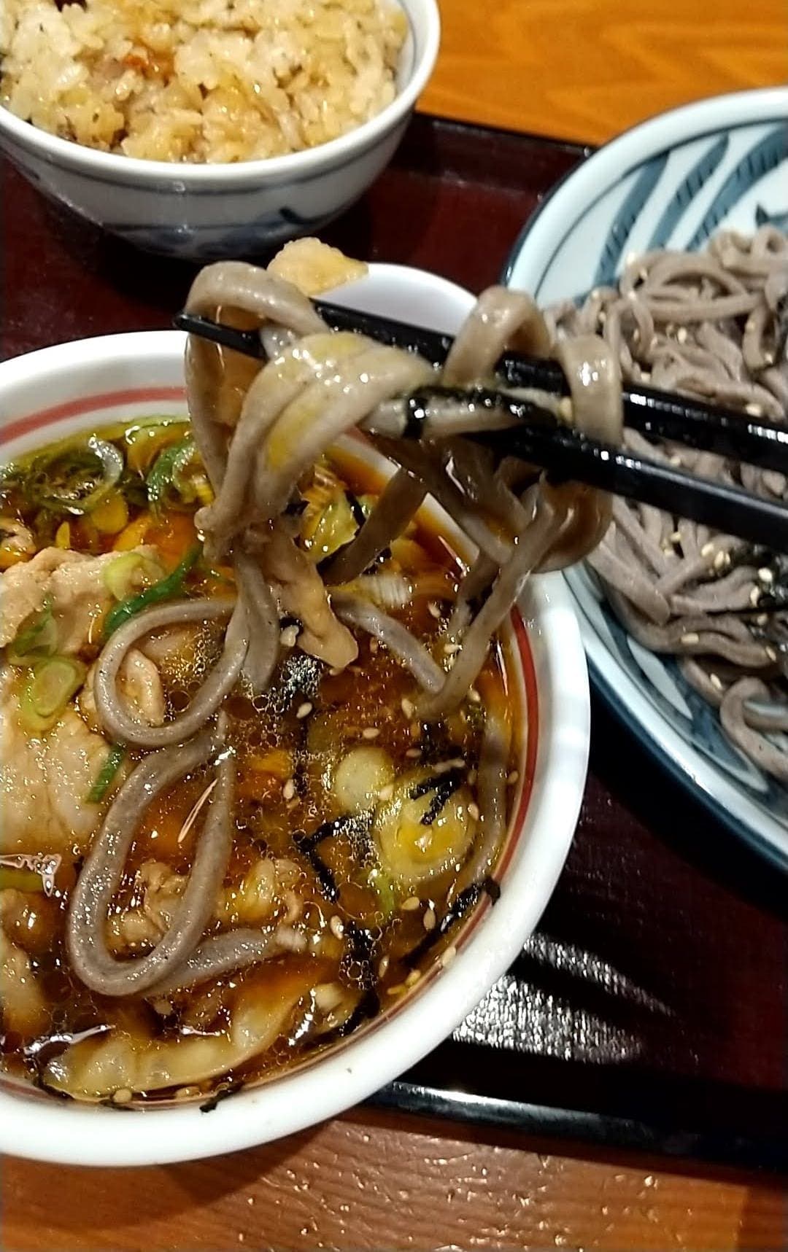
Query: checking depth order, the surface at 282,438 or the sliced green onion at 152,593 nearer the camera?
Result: surface at 282,438
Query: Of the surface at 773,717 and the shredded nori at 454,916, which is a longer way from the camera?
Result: surface at 773,717
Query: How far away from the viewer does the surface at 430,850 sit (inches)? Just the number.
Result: 11.8
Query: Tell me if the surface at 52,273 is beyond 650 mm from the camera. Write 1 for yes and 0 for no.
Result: 0
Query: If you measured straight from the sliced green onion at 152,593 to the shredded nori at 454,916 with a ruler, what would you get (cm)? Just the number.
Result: 9.8
